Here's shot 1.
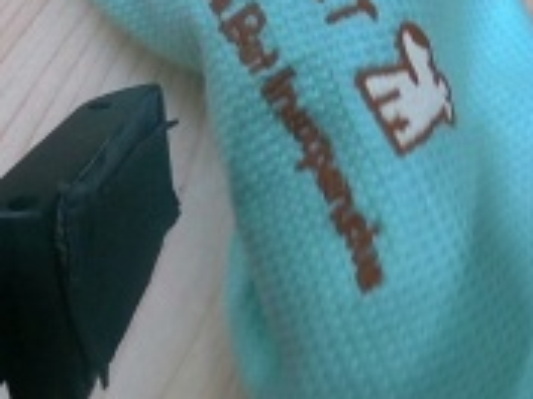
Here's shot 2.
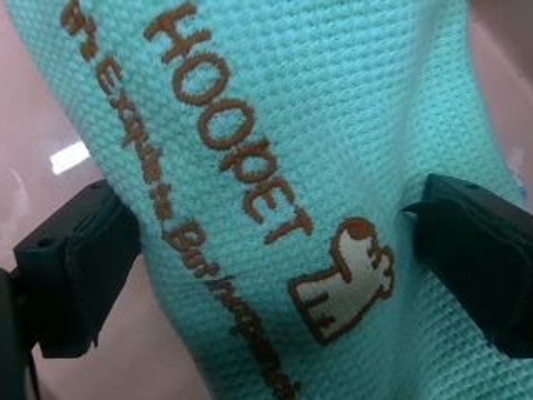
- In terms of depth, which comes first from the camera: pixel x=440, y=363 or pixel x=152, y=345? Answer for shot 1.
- pixel x=440, y=363
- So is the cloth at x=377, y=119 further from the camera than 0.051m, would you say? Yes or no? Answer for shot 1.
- yes
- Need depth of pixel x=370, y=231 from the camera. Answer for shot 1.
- 0.098m
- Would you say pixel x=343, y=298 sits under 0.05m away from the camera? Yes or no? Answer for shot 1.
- no
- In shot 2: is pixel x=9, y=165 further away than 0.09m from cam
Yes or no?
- yes
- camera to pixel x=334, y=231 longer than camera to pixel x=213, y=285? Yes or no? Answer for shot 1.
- no
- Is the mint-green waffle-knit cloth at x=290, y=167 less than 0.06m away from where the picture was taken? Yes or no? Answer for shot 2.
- no
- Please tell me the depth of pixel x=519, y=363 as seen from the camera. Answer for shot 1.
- 0.109m
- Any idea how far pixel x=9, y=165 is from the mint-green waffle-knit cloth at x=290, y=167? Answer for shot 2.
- 0.099m
